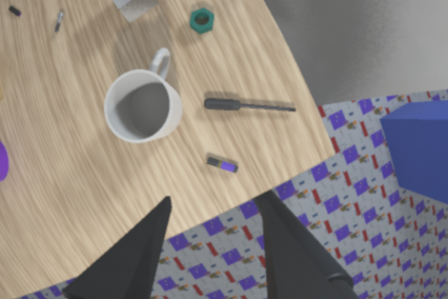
Operator: How far left or right, up or down, and forward or back must the fingertips move to reach the nut, in inches? A rough figure will do.
Robot: Left 2 inches / up 5 inches / forward 9 inches.
Operator: Compute the distance from the fingertips to the screwdriver. (Unit: inches) A rough figure will do.
Robot: 8 inches.
Operator: In the eye-in-hand camera, how far vertically is pixel (62, 106) from the gripper's approach line, in inches? A rough figure will do.
Robot: Up 1 inch.
